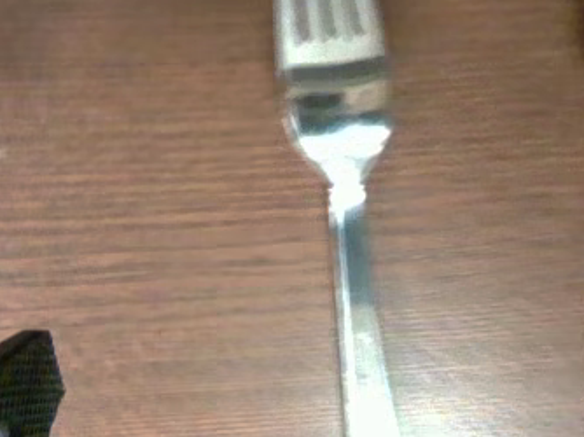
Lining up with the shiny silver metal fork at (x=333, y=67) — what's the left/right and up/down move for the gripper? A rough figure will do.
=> Right: 0cm and up: 3cm
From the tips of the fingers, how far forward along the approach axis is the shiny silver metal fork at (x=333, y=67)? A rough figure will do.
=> 7cm
